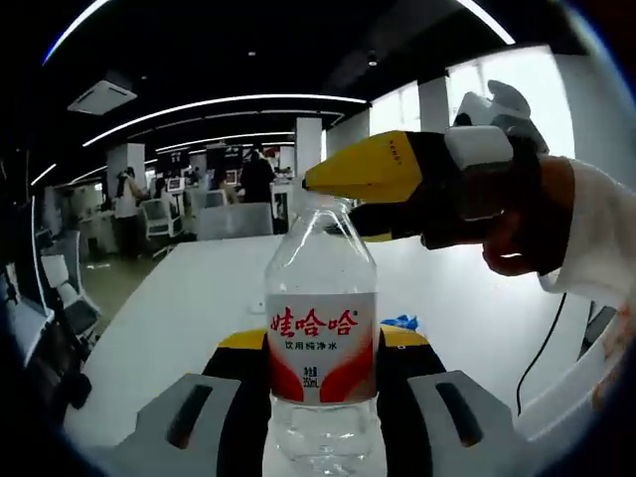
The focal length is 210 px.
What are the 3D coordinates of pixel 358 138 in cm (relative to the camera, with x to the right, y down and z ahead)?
(84.6, -242.3, 478.3)

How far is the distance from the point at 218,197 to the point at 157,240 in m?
1.216

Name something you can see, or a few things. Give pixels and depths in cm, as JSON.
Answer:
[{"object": "red-and-white label", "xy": [320, 348], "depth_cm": 7.6}]

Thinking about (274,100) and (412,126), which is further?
(274,100)

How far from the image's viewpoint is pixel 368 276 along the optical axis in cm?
8.6

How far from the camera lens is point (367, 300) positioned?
0.082 m

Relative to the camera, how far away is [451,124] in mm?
2145

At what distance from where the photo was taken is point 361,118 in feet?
14.795

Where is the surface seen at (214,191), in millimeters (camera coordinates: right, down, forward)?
(-1334, -545, 2262)

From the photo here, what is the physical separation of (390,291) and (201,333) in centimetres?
50.6

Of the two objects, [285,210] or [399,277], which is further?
[285,210]

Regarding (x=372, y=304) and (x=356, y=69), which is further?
(x=356, y=69)

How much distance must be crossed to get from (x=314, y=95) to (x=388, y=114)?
1.498 metres

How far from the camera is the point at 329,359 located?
7.5 cm

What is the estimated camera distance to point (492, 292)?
495mm

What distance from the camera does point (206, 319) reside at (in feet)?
1.401

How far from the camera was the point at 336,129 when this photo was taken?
586.0 cm

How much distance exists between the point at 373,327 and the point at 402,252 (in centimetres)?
80.6
